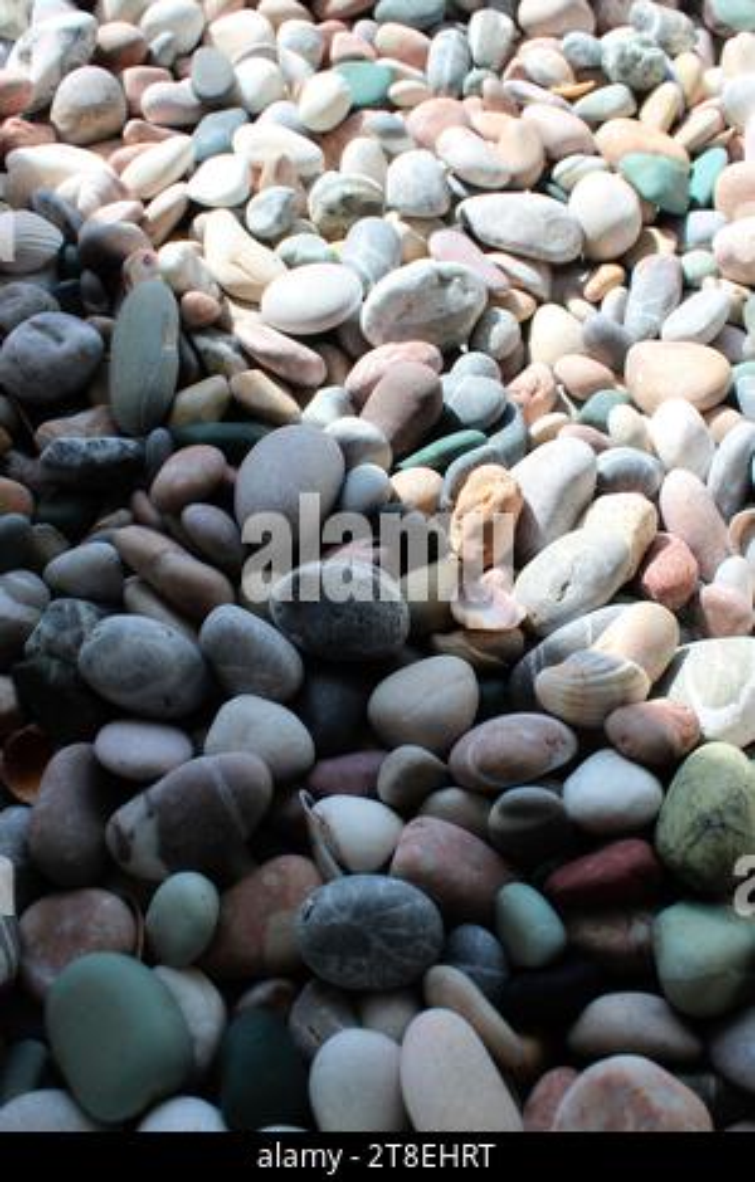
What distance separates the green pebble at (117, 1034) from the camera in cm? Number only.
51.5
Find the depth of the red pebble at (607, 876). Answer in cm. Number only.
54.2
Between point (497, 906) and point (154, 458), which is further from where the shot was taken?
point (154, 458)
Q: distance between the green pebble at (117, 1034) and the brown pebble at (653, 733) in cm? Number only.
15.4
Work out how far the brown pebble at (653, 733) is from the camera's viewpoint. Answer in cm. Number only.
56.9
